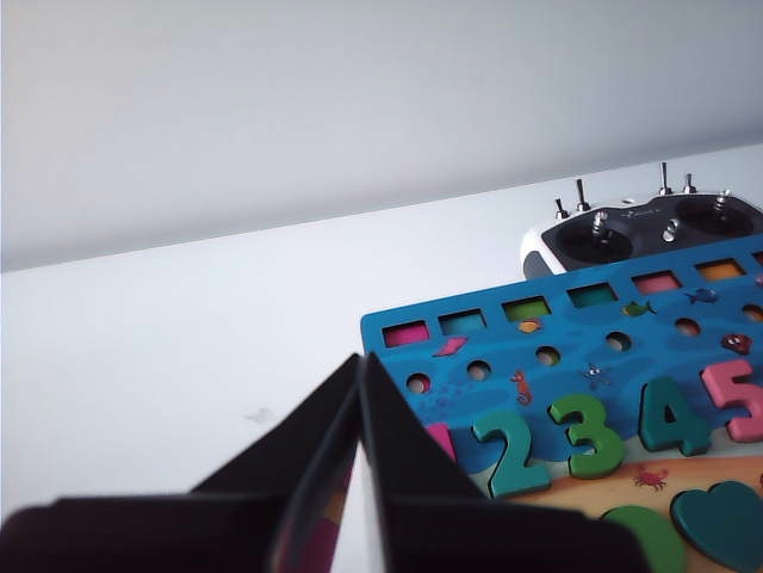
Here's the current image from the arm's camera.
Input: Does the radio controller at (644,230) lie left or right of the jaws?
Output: right
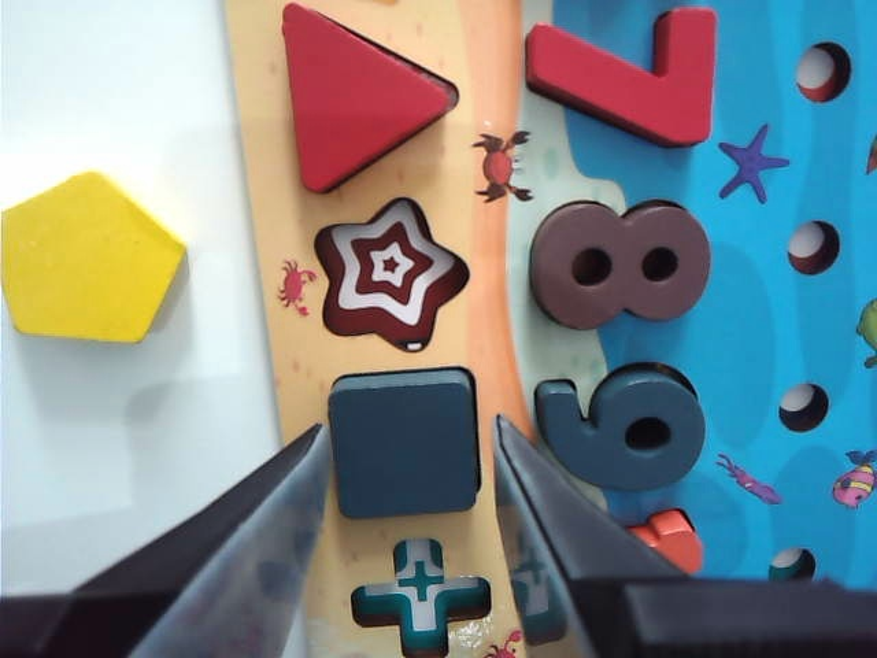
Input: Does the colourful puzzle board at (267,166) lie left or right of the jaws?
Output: left
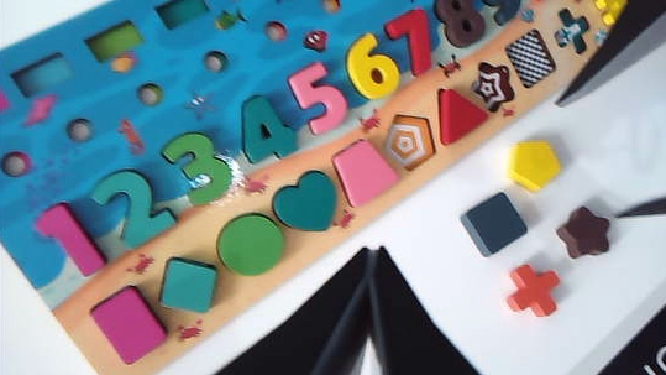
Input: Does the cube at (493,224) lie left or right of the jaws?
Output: right
